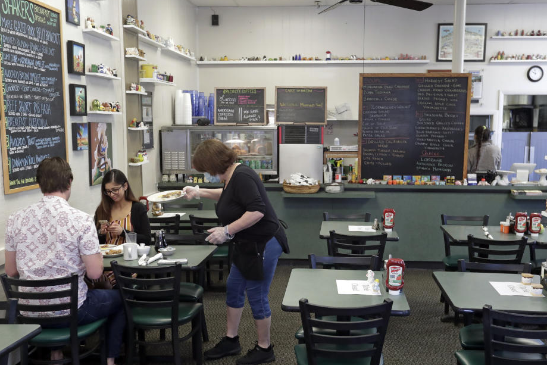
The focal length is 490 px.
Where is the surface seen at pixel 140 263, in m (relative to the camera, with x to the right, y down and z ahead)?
(-0.87, 0.53, 3.19)

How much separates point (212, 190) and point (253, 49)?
5.49 metres

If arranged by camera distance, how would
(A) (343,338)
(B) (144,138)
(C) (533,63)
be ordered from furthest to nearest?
(C) (533,63) → (B) (144,138) → (A) (343,338)

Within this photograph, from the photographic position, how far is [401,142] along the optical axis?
589cm

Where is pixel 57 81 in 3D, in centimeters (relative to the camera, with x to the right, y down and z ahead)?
(-169, -79, 384)

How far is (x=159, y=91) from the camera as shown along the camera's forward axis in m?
6.33

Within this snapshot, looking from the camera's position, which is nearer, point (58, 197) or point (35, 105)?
point (58, 197)

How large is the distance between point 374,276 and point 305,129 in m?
3.38

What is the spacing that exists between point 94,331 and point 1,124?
1448 millimetres

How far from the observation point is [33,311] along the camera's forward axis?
270 centimetres

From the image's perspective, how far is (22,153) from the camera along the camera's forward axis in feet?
11.1

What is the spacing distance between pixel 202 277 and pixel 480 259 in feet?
7.75

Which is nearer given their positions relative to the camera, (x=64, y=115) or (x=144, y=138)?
(x=64, y=115)

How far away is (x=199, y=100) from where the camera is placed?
687 centimetres

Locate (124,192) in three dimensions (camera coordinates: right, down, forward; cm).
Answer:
(-115, 8, 379)

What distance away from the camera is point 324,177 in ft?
19.5

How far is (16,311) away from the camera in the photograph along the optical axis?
7.88 feet

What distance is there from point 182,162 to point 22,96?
115 inches

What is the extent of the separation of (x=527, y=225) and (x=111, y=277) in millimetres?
3547

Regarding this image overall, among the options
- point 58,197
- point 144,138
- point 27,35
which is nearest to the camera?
point 58,197

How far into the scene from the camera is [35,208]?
8.86ft

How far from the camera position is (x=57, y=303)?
2.73 m

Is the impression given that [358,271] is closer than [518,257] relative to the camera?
Yes
